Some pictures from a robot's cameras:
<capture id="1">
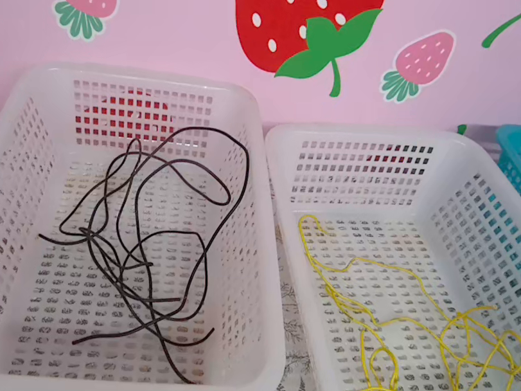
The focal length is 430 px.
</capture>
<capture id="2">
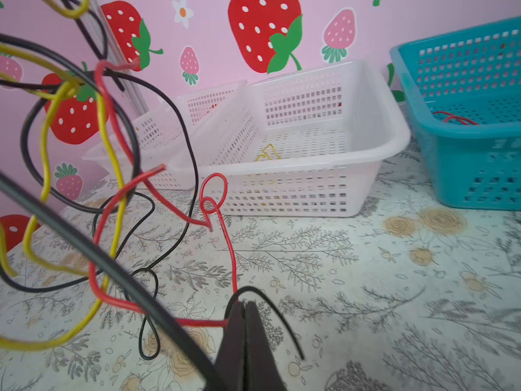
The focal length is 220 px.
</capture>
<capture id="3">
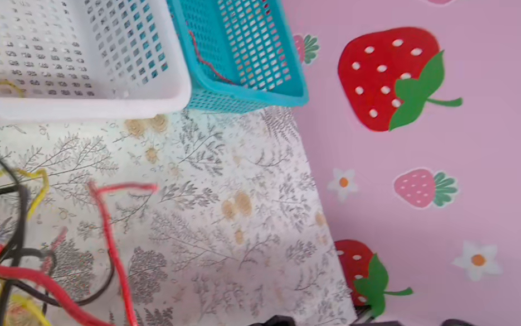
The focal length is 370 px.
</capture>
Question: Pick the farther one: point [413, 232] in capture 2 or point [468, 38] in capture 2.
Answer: Point [468, 38] in capture 2, I'd say.

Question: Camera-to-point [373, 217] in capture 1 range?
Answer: The depth is 56.3 centimetres.

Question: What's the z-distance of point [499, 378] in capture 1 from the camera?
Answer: Point [499, 378] in capture 1 sits about 45.0 centimetres away.

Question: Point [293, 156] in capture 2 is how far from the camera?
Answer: Somewhere near 41.2 centimetres.

